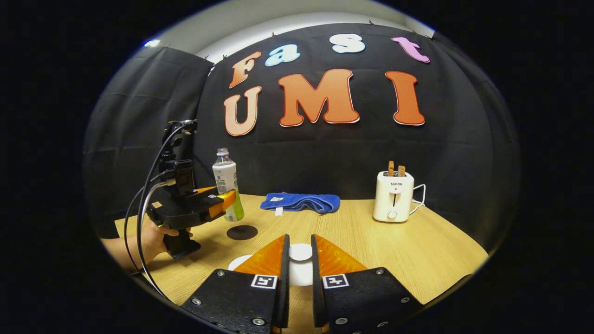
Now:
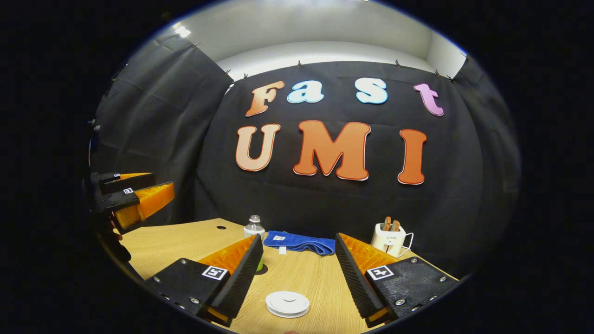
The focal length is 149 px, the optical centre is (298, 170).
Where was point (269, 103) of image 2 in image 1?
[249, 71]
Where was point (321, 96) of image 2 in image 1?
[297, 55]
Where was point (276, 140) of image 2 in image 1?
[260, 100]
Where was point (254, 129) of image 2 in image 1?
[238, 96]
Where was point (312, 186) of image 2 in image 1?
[302, 137]
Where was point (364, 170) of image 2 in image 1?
[354, 112]
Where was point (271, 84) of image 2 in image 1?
[249, 56]
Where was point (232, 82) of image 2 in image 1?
[213, 65]
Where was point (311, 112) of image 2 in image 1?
[290, 69]
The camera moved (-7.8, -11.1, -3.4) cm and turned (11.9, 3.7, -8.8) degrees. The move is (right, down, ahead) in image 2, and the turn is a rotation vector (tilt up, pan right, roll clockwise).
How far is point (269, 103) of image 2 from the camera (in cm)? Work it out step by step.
Match in image 1: (249, 71)
Lens distortion: too large to triangulate
Estimated depth ≈ 89.9 cm
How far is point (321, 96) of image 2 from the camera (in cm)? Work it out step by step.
Match in image 1: (297, 55)
Lens distortion: too large to triangulate
Estimated depth ≈ 77.6 cm
